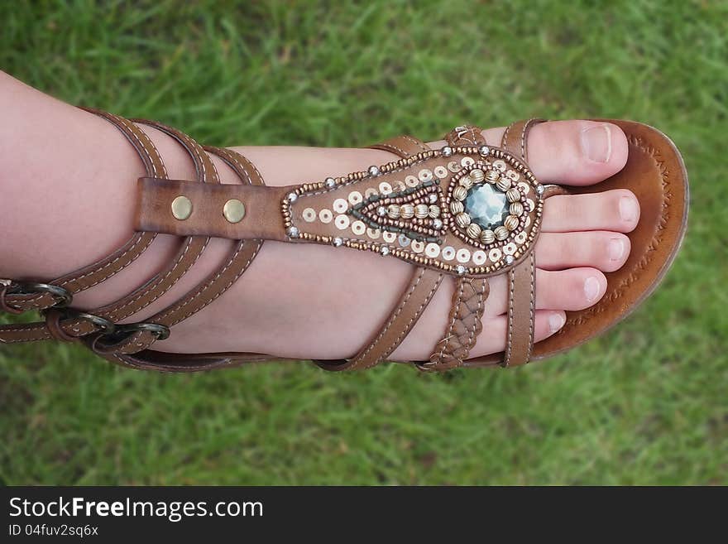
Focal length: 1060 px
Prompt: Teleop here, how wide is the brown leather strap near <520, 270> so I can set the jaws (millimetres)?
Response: 11 millimetres

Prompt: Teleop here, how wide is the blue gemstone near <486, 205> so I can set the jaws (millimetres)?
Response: 17 millimetres

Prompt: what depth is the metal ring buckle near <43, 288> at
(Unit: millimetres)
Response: 385 millimetres

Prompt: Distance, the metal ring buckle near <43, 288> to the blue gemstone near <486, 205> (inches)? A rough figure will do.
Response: 7 inches

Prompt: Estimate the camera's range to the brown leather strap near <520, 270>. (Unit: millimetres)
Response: 440 millimetres

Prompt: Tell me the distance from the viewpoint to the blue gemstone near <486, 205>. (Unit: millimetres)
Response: 427 millimetres

